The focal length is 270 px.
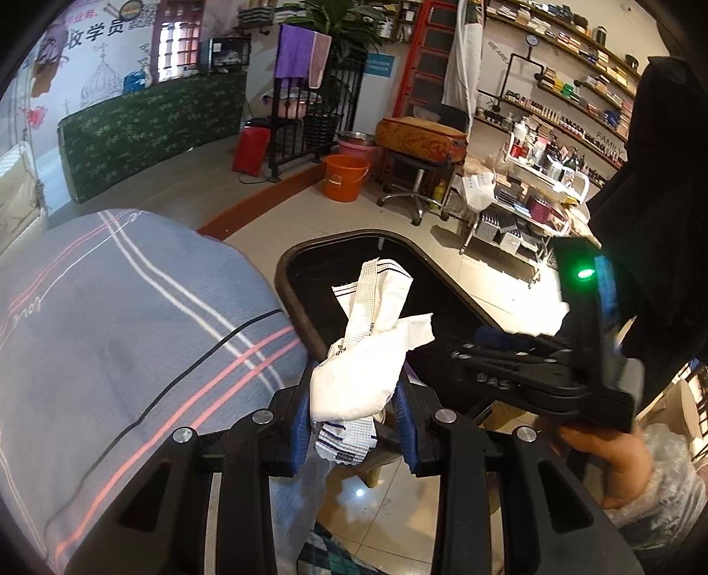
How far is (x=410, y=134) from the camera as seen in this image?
133.0 centimetres

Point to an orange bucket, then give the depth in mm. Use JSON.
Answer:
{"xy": [345, 176], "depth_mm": 1583}

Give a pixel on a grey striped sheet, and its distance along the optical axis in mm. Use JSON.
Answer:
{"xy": [132, 331], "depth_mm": 163}

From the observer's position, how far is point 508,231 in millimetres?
1301

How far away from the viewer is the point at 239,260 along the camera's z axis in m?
0.246

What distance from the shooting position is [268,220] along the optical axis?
144.1 centimetres

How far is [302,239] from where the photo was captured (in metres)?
1.361

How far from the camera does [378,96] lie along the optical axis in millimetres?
1769

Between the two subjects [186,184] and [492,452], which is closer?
[492,452]

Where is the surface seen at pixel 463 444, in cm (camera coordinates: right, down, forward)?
(3.0, 4.1, 6.4)

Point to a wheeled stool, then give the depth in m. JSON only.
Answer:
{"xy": [418, 185], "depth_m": 1.690}

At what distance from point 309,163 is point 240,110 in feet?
4.523

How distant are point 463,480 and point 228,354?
165 mm

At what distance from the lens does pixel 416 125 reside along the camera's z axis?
128.7cm

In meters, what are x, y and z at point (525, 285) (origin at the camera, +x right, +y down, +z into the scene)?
(1.025, -0.076, 1.416)

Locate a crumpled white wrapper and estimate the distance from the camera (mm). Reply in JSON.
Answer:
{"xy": [367, 349], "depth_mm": 104}

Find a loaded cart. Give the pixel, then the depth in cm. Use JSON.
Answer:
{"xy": [531, 199], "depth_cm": 122.4}

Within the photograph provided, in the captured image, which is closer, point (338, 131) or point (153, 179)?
point (153, 179)

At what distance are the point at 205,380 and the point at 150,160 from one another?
249.0 centimetres

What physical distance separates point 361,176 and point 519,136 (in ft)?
3.319

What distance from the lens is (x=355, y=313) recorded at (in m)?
0.121

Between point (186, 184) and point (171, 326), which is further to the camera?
point (186, 184)

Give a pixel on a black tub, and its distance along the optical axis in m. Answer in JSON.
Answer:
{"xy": [301, 270], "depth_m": 0.357}
